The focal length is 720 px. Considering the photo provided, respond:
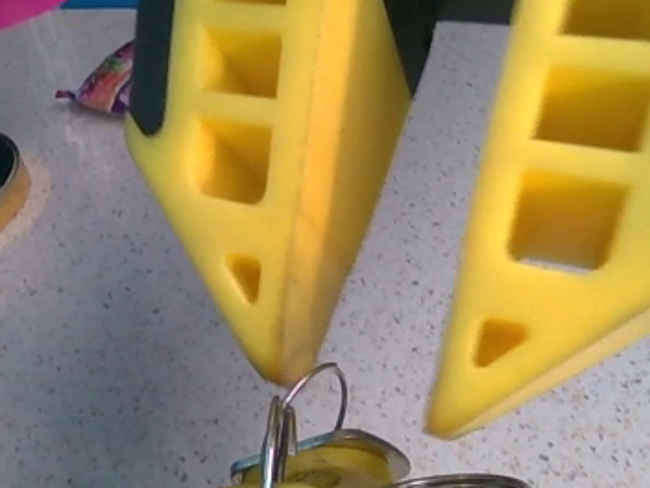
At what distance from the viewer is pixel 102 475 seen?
1.053 ft

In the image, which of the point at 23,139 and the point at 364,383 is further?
the point at 23,139

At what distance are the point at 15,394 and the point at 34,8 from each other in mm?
205

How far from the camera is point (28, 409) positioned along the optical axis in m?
0.354

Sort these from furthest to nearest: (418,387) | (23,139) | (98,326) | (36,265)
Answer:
(23,139) → (36,265) → (98,326) → (418,387)

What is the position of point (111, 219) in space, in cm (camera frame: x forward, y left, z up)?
(46.6, 14.1, 1.6)

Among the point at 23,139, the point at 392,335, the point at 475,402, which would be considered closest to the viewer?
the point at 475,402

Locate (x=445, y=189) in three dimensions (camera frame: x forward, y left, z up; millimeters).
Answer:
(454, -74, 33)

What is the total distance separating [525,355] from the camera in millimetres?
80

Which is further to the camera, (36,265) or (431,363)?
(36,265)

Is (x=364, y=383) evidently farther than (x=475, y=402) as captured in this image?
Yes

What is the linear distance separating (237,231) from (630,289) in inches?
1.76

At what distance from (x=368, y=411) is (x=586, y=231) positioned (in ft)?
0.854

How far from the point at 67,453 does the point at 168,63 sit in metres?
0.289

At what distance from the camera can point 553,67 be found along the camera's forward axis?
7.7 centimetres

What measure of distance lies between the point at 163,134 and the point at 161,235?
0.365 meters

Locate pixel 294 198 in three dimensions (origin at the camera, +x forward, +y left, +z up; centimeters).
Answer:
(8.8, 0.4, 0.5)

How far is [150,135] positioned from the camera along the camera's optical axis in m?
0.093

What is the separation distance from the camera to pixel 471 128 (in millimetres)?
501

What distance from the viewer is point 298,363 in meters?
0.094

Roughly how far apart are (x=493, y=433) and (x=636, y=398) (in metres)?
0.065

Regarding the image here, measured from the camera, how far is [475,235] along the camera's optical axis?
0.264ft

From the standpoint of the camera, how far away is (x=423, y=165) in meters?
0.474
